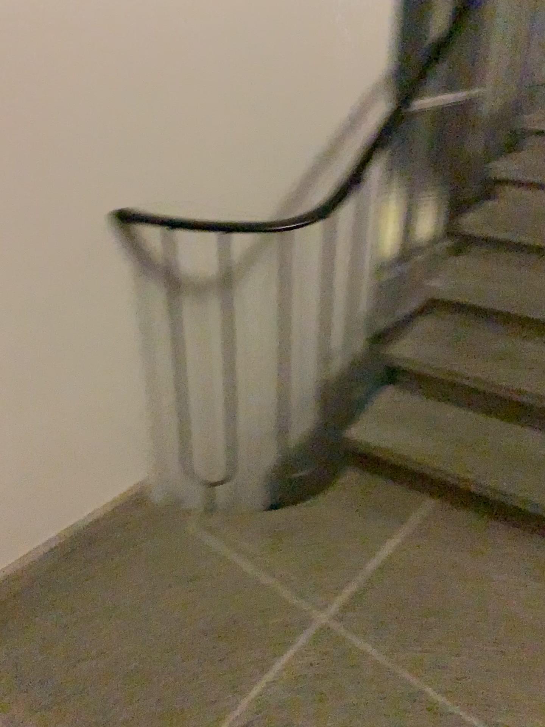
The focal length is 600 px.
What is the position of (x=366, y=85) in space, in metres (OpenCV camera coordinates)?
(0.35, -1.00, 2.24)

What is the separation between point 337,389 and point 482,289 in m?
0.80

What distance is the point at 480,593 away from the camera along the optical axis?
162 cm

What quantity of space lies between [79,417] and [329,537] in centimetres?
80

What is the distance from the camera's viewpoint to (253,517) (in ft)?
6.10

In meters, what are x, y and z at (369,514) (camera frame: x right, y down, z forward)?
(0.30, 0.49, 1.88)

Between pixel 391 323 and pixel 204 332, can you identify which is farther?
pixel 391 323

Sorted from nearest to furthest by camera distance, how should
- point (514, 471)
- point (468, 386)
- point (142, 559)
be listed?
1. point (142, 559)
2. point (514, 471)
3. point (468, 386)

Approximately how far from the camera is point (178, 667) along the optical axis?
1.42m

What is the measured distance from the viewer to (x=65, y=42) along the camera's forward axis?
4.21 feet

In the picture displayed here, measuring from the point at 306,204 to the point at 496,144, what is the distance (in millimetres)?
1290

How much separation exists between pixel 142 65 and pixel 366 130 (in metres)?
1.16

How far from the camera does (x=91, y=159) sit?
1420mm

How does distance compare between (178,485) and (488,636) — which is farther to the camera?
(178,485)

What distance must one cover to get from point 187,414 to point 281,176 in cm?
85

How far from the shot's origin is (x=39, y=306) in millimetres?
1440

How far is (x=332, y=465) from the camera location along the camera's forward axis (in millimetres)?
2982

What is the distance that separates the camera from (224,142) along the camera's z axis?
68.6 inches

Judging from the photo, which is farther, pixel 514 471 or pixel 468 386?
pixel 468 386

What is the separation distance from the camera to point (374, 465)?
2.04m

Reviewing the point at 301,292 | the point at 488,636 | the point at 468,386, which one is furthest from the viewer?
the point at 301,292

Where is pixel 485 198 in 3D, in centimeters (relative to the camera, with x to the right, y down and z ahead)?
(94, -69, 264)

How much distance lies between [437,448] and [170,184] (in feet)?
3.75
